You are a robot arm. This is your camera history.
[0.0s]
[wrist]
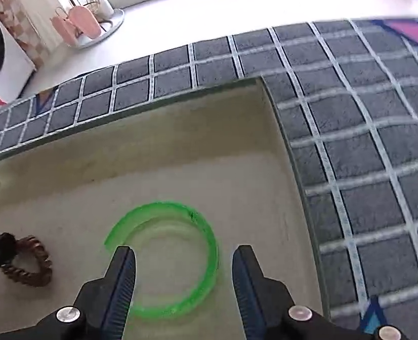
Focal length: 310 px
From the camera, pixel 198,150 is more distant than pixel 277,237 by 4.9cm.
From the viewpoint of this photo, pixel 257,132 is 22.4cm away.
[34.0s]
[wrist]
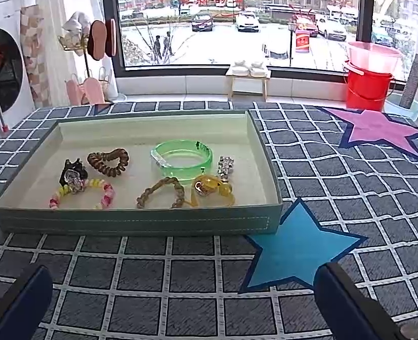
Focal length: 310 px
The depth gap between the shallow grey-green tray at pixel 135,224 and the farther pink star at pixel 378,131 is 19.7cm.
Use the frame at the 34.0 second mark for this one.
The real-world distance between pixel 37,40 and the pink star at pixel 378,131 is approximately 189.9cm.
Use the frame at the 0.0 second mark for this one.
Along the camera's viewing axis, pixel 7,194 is 26.6cm out.
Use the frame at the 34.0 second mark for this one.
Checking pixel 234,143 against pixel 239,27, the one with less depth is pixel 234,143.
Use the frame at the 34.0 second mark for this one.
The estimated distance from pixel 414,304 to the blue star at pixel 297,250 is 12.2cm.
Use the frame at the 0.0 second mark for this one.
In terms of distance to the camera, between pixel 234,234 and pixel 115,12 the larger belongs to pixel 115,12.
